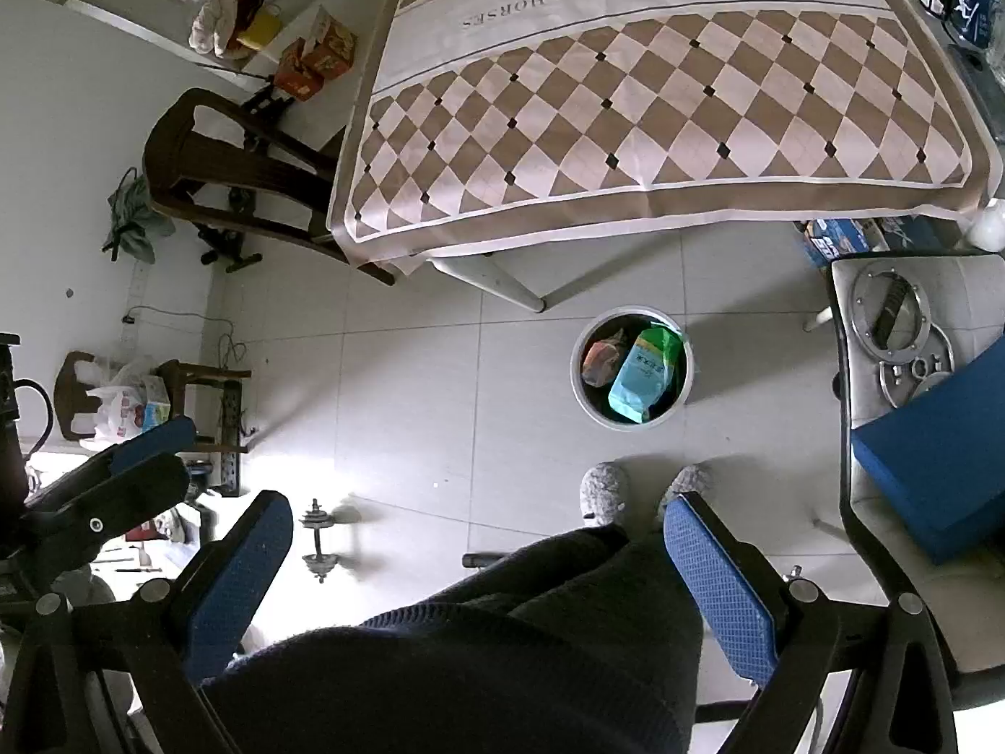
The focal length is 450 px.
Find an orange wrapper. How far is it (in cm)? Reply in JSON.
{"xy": [602, 361], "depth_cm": 90.6}
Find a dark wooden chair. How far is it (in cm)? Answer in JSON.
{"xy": [229, 166], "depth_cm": 103.7}
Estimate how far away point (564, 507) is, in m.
1.159
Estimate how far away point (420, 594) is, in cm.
136.9
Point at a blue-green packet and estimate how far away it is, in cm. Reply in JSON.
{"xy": [645, 370], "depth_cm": 79.0}
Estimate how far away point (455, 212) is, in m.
0.553
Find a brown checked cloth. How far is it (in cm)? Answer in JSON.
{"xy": [662, 72], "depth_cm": 42.3}
